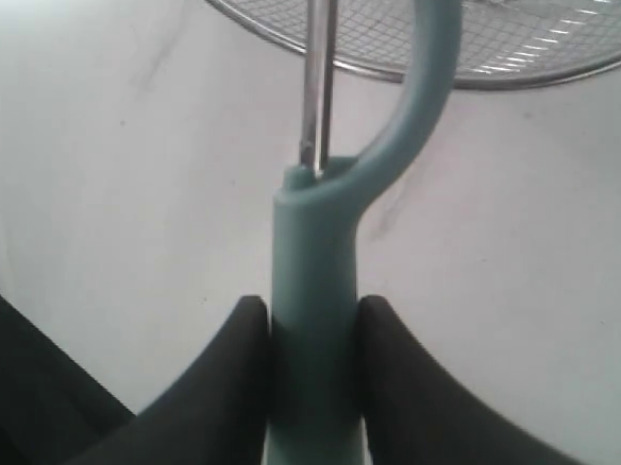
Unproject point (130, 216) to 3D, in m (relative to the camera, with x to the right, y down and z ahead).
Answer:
(-0.127, -0.012, 0.370)

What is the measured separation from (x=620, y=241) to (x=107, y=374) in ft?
1.138

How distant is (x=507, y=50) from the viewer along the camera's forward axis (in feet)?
0.797

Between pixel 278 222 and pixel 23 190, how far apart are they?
1.249 feet

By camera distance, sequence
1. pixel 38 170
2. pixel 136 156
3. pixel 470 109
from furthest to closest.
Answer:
pixel 38 170 > pixel 136 156 > pixel 470 109

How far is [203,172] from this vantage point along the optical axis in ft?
1.099

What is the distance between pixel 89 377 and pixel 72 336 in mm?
34

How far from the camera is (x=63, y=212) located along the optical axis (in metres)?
0.402

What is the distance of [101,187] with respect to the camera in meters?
0.380

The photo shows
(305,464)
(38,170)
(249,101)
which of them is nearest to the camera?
(305,464)

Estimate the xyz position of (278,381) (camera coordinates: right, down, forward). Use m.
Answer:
(-0.007, 0.030, 0.108)

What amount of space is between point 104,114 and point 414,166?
229 mm

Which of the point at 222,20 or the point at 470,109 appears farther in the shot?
the point at 222,20

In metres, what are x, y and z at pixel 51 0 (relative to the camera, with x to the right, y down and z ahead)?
(-0.191, -0.171, 0.383)

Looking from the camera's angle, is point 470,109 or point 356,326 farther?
point 470,109

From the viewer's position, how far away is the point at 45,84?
395 millimetres

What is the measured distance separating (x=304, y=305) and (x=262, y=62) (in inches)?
9.15

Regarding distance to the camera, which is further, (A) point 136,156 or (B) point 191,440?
(A) point 136,156

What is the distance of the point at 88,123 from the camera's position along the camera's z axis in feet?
1.244

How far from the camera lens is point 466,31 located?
0.820 feet

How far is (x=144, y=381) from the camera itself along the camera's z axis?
381 mm

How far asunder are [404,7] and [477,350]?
6.89 inches

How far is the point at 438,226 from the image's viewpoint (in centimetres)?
26.9
